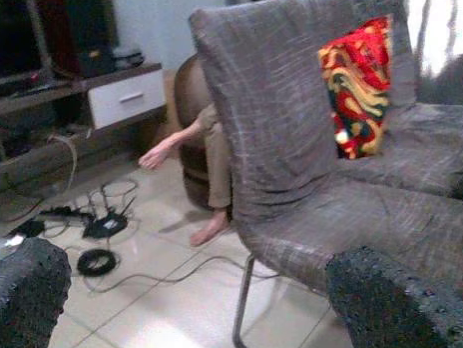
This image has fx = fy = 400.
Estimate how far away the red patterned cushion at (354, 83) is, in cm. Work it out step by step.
Real size ≈ 34.9 cm
Edge pixels: (354, 30), (354, 158)
Apparent size = 158 − 30 = 128 px
Depth = focal length × real size ÷ apparent size = 400 × 34.9 ÷ 128 = 109.1 cm
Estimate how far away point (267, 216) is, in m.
0.900
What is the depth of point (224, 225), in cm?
158.5
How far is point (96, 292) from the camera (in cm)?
139.3
